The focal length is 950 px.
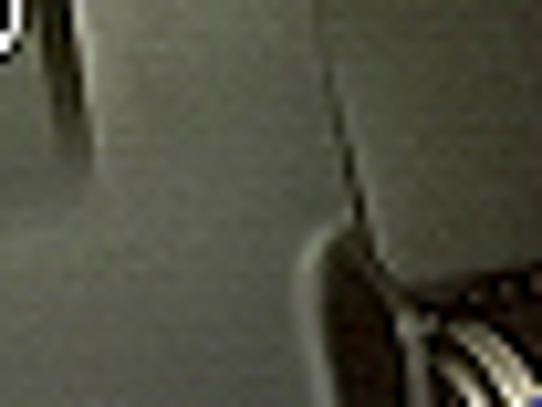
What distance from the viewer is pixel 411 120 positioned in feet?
1.72

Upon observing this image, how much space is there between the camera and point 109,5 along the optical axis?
1.509 feet

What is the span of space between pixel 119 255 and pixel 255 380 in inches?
3.34

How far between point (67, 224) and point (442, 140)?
0.21 meters

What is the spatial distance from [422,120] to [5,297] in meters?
0.24

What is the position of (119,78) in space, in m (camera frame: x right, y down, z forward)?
(-0.072, -0.061, 0.457)

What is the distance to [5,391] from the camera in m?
0.43

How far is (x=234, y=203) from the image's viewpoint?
461 millimetres

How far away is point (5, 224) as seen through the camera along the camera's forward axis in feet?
1.44

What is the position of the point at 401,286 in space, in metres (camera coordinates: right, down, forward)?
(0.069, 0.043, 0.500)

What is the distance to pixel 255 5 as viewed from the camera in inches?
18.85

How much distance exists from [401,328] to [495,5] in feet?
0.75

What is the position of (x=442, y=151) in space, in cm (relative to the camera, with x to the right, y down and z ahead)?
(9.7, -2.9, 52.5)

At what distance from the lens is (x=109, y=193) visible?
0.45 metres

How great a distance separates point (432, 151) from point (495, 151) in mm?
39

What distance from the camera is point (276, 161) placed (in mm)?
469

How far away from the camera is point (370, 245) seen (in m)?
0.48

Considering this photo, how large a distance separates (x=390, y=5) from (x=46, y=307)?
0.834 ft
